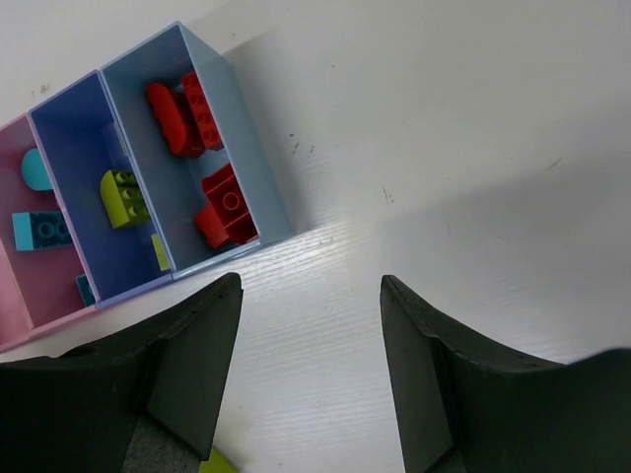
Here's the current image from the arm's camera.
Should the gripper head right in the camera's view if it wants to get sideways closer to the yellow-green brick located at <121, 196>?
no
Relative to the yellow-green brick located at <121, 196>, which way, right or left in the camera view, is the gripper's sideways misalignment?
right
